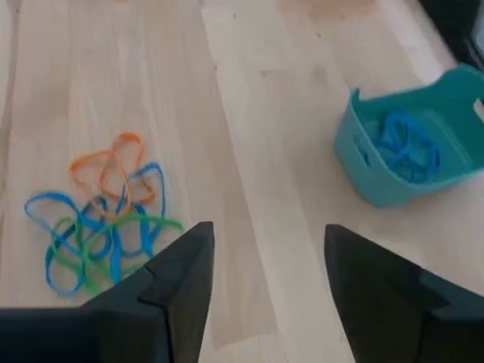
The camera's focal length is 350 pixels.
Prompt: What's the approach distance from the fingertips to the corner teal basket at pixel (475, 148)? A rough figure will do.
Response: 23 cm

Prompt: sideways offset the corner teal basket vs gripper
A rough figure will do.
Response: 22 cm to the right

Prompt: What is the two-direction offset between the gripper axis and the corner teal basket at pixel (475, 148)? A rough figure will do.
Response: 22 cm to the right and 4 cm down

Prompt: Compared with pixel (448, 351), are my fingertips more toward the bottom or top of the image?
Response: top

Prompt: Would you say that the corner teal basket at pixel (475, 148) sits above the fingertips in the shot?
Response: yes

